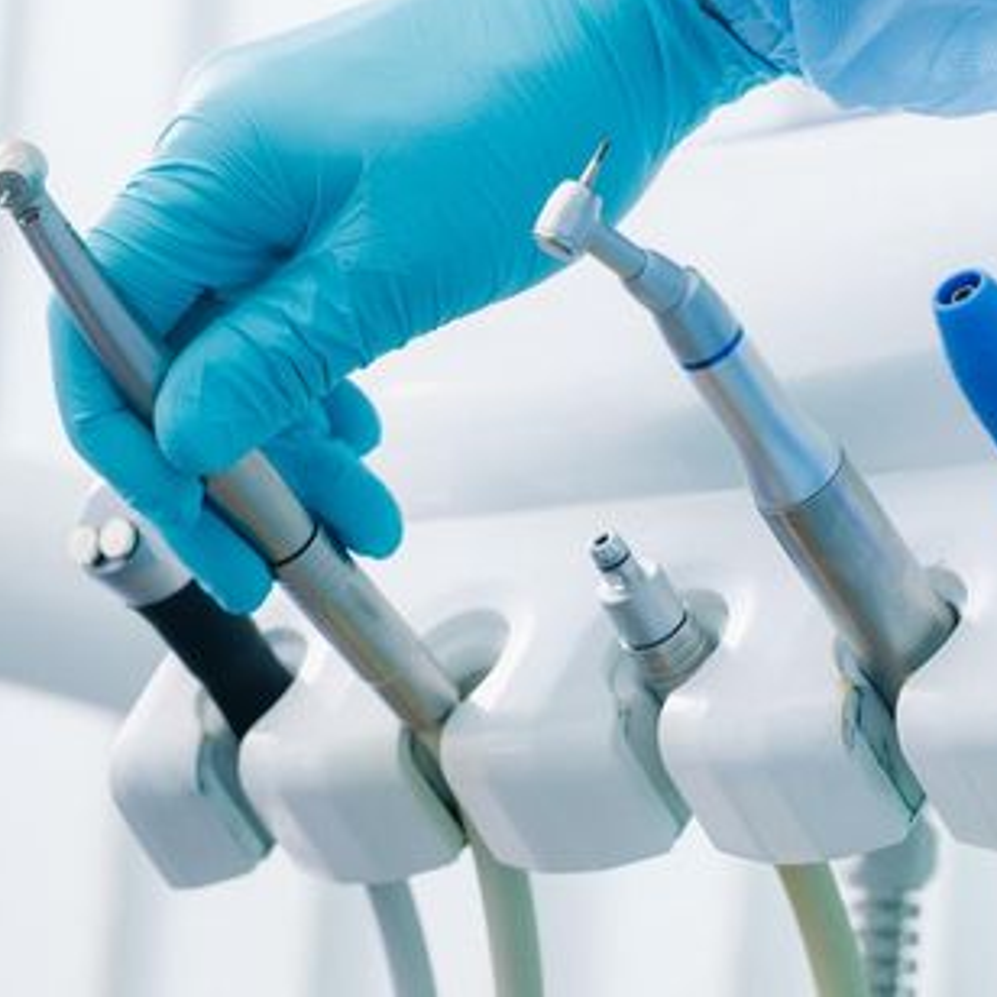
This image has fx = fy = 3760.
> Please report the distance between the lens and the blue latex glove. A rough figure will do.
78 centimetres
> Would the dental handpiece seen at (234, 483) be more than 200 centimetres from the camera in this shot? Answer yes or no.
no
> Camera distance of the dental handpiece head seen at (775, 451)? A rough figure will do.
67 centimetres
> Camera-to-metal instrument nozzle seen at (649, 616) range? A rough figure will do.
71 centimetres
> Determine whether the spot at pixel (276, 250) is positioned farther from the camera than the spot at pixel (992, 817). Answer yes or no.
yes
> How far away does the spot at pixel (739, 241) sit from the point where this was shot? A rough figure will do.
79 centimetres
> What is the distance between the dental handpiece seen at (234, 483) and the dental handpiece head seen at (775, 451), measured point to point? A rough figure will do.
12 centimetres
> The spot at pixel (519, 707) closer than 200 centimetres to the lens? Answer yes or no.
yes
